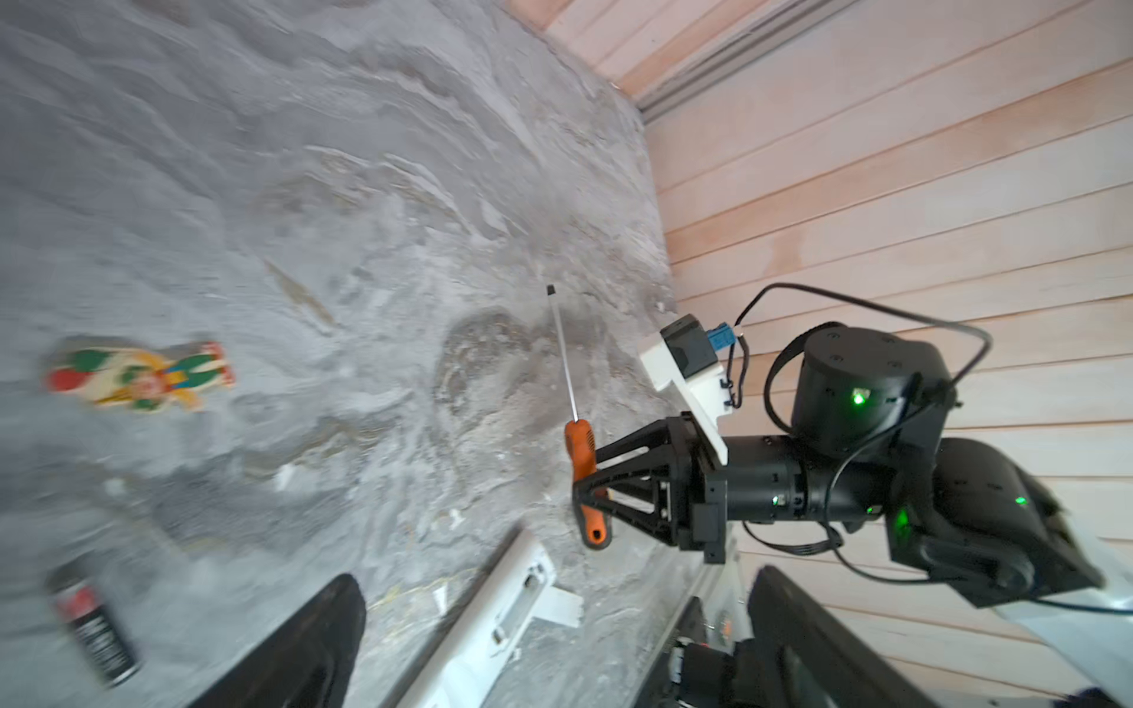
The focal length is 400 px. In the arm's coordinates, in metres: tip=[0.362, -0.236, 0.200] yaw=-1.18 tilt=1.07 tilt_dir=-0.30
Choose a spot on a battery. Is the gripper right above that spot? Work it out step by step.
Battery: at (100, 650)
Going straight down, the gripper lands at: (280, 537)
Error right in the picture ≈ -0.058 m
Error up in the picture ≈ -0.033 m
Picture right, in the arm's axes = (cos(yaw), sin(yaw)) = (cos(-1.18), sin(-1.18)) = (0.381, -0.925)
Picture up, in the arm's axes = (-sin(yaw), cos(yaw)) = (0.925, 0.381)
Move = error right × picture right + error up × picture up = -0.058 × (0.381, -0.925) + (-0.033) × (0.925, 0.381) = (-0.053, 0.041) m
New position = tip + move = (0.362, -0.236) + (-0.053, 0.041) = (0.309, -0.195) m
Distance to move = √((-0.053)² + 0.041²) = 0.067 m
Lined up (within 0.02 m)? 0.067 ≥ 0.02, so no
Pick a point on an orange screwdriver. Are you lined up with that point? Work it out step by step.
Orange screwdriver: at (592, 520)
Going straight down, the gripper lands at: (280, 537)
Error right in the picture ≈ 0.186 m
Error up in the picture ≈ 0.001 m
Picture right, in the arm's axes = (cos(yaw), sin(yaw)) = (cos(-1.18), sin(-1.18)) = (0.381, -0.925)
Picture up, in the arm's axes = (-sin(yaw), cos(yaw)) = (0.925, 0.381)
Move = error right × picture right + error up × picture up = 0.186 × (0.381, -0.925) + 0.001 × (0.925, 0.381) = (0.072, -0.172) m
New position = tip + move = (0.362, -0.236) + (0.072, -0.172) = (0.434, -0.408) m
Distance to move = √(0.072² + (-0.172)²) = 0.186 m
Lined up (within 0.02 m)? 0.186 ≥ 0.02, so no
